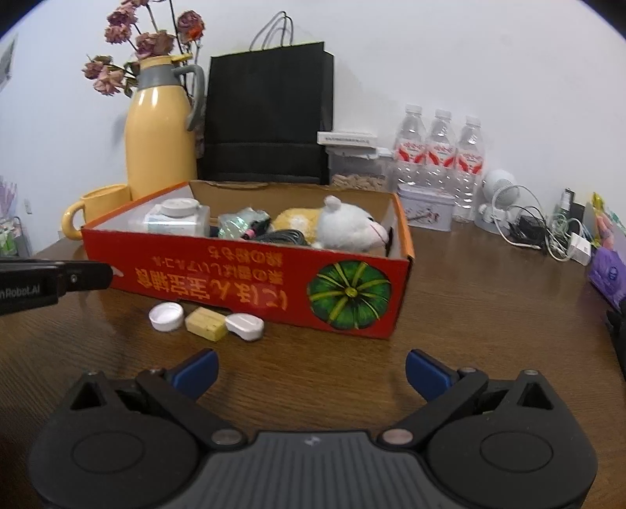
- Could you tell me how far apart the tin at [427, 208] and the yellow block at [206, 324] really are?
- approx 411 mm
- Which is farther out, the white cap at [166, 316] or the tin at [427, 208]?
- I'd go with the tin.
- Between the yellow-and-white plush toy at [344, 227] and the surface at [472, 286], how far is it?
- I get 180 mm.
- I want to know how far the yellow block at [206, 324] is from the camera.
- The depth is 210 mm.
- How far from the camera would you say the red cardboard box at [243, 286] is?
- Its depth is about 221 mm.
